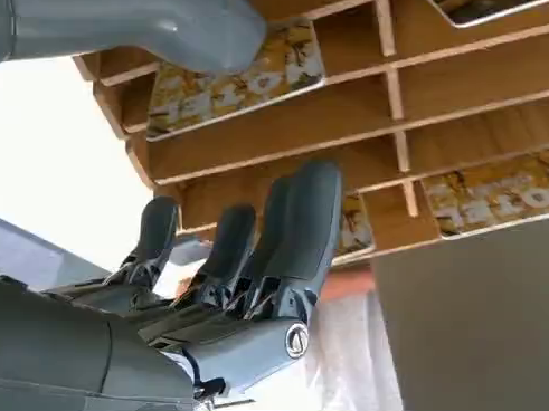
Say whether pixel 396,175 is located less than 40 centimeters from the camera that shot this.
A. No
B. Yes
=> B
